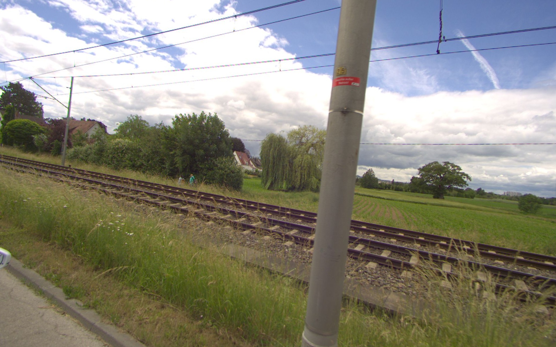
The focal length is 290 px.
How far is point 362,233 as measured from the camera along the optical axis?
30.3 ft

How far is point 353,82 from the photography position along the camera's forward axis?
1710 millimetres

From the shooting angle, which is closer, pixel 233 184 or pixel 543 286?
pixel 543 286

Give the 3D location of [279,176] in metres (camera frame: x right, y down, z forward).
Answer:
(-0.06, -0.83, 53.60)

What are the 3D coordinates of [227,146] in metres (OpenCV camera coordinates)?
(-5.26, -3.36, 28.90)

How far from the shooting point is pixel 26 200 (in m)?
5.72

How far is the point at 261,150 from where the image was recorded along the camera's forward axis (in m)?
55.9

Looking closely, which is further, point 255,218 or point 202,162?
point 202,162

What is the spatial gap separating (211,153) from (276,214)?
59.7ft

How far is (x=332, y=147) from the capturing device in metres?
1.74

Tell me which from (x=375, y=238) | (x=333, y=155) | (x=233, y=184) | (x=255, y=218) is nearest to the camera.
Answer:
(x=333, y=155)

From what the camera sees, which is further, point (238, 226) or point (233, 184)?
point (233, 184)

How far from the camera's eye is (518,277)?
5939mm

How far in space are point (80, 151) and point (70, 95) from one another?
15.1 m

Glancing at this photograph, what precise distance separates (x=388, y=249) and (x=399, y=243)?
128 cm

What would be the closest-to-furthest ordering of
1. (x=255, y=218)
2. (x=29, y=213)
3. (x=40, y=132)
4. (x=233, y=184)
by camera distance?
(x=29, y=213)
(x=255, y=218)
(x=233, y=184)
(x=40, y=132)

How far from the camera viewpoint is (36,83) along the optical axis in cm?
2613

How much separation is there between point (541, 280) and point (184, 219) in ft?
27.9

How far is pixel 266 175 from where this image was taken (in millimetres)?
55035

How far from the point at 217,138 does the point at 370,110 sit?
2698 cm

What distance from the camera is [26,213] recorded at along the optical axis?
16.9ft

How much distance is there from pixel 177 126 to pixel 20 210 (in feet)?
90.7

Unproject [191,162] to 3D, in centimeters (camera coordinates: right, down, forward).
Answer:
(-881, -181, 2865)
